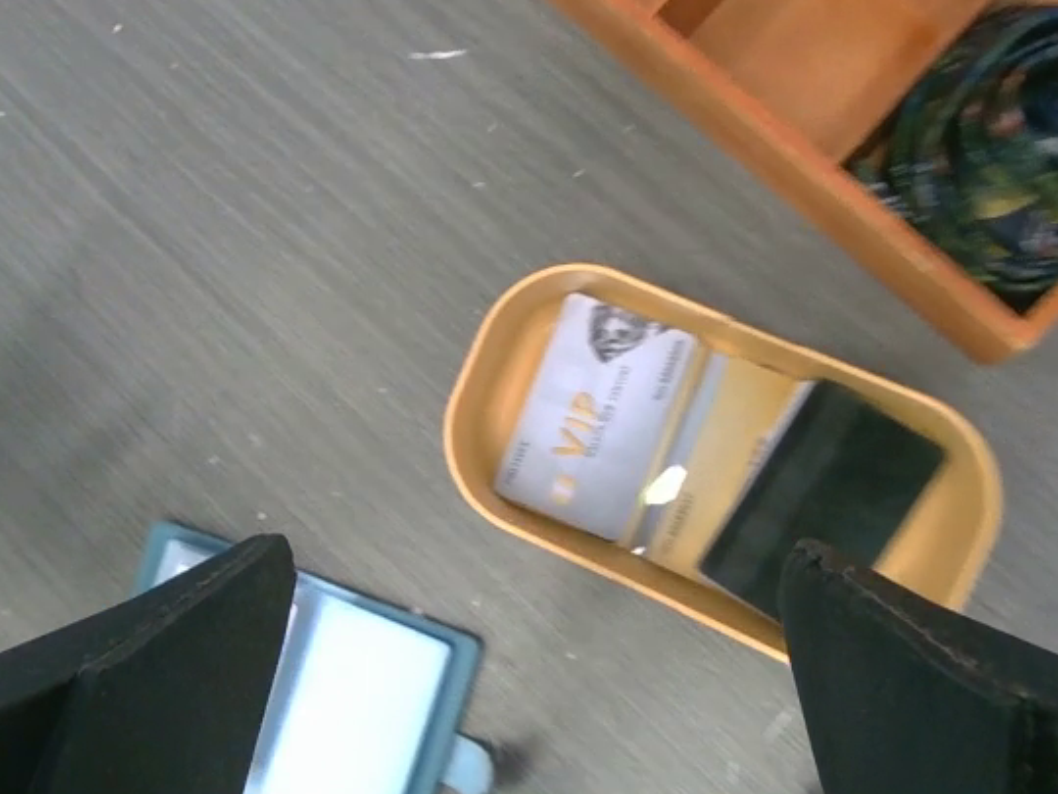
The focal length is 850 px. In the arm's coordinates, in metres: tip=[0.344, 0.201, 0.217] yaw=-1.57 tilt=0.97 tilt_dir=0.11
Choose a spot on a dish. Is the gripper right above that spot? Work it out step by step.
Dish: at (475, 395)
Going straight down, the gripper lands at: (610, 541)
Gap right in the picture ≈ -0.050 m
Gap up in the picture ≈ 0.056 m
Picture right, in the arm's axes = (cos(yaw), sin(yaw)) = (cos(-1.57), sin(-1.57)) = (0.001, -1.000)
Picture up, in the arm's axes = (-sin(yaw), cos(yaw)) = (1.000, 0.001)
Move = gap right · picture right + gap up · picture up = -0.050 · (0.001, -1.000) + 0.056 · (1.000, 0.001) = (0.056, 0.050) m
New position = tip + move = (0.344, 0.201) + (0.056, 0.050) = (0.400, 0.251) m
Distance to move = √(0.056² + 0.050²) = 0.075 m
Lined up (within 0.02 m)? 0.075 ≥ 0.02, so no
